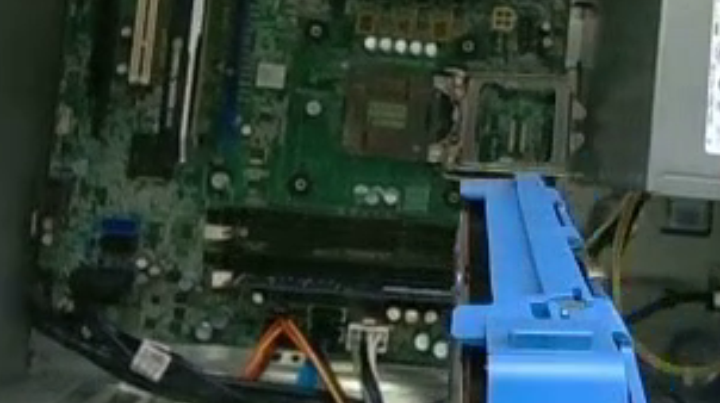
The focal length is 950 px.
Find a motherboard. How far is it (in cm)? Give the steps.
Position in the image: (296, 56)
Edges: (63, 64), (576, 134)
Size in the image = √((576 - 63)² + (134 - 64)²) = 518 px
True size ≈ 24.8 cm
Depth = focal length × true size / size in the image = 950 × 24.8 / 518 = 45.5 cm
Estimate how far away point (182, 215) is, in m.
0.454
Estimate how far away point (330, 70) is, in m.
0.465
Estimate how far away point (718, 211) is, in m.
0.487
